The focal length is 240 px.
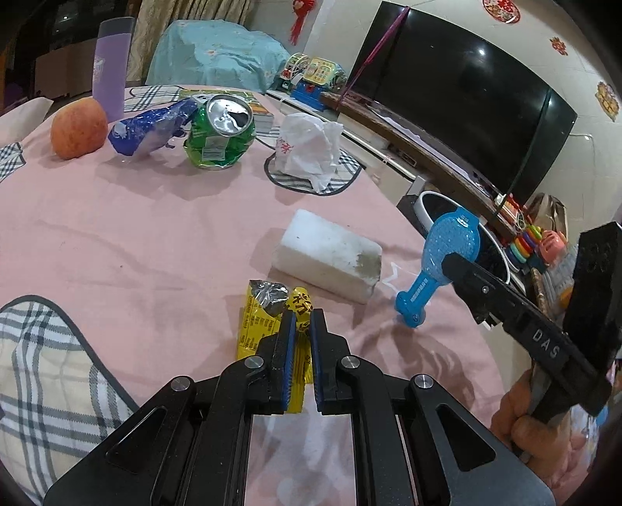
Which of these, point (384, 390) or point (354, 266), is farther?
point (354, 266)

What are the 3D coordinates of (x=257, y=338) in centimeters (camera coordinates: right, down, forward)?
(-2.4, 4.6, 12.9)

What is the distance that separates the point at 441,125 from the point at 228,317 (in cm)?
132.5

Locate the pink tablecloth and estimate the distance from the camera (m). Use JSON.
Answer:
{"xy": [136, 234], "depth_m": 0.162}

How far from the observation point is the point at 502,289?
4.21 inches

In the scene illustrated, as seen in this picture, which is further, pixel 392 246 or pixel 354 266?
pixel 392 246

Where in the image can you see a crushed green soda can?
(220, 136)

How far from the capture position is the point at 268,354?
0.088m

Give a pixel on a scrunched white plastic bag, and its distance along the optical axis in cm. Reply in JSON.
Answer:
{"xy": [307, 148], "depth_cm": 24.6}

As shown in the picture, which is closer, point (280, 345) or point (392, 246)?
point (280, 345)

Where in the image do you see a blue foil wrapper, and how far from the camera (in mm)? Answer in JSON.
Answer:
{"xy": [152, 130], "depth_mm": 182}

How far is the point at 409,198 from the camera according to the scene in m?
0.335

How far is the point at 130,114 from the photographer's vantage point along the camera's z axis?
0.302 m

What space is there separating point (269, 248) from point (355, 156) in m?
1.136

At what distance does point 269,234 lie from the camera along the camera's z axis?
0.207 m

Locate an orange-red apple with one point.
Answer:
[79,127]

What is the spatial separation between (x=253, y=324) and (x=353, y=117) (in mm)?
1264

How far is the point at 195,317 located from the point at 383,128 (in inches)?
47.22

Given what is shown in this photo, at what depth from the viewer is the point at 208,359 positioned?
124 mm

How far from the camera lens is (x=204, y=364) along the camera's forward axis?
12.1 centimetres

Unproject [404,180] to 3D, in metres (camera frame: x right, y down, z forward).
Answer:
(0.509, -0.362, 1.043)

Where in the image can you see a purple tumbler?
(111,70)

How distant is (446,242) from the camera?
152mm
